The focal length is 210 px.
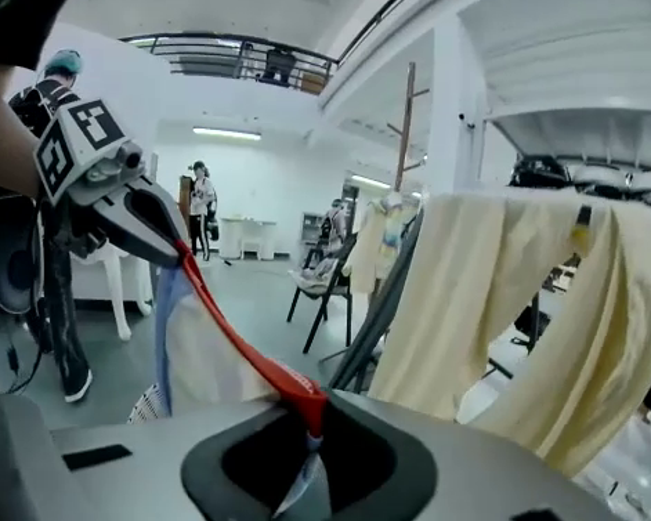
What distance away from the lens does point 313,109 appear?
303.6 cm

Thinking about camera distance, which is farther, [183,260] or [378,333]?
[378,333]

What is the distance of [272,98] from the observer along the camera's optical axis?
2.786 m

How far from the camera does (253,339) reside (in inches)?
53.05

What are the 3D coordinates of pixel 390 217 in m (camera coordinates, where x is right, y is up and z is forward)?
(0.294, 0.198, 0.931)

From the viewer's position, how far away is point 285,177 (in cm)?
422.8

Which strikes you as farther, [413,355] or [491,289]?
[413,355]

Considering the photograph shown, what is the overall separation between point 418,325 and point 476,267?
0.406ft

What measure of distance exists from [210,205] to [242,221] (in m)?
0.916

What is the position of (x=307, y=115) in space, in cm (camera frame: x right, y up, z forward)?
(-28.2, 241.2, 315.0)

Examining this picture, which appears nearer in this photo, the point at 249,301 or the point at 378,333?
the point at 378,333

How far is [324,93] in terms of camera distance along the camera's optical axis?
106.93 inches

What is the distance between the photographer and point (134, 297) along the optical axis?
134.5cm

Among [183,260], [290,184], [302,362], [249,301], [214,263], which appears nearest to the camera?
[183,260]

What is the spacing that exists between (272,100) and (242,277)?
274.0 centimetres

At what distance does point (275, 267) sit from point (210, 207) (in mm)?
1427

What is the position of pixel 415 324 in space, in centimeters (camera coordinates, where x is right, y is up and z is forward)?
(14.0, -9.6, 29.8)

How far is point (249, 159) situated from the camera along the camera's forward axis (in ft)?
12.812

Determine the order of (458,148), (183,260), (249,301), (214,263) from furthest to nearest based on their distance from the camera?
(214,263) → (249,301) → (458,148) → (183,260)

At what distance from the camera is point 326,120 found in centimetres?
289.0

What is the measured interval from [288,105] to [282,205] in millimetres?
1917

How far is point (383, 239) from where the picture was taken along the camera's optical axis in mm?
965

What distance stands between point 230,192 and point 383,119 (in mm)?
3066
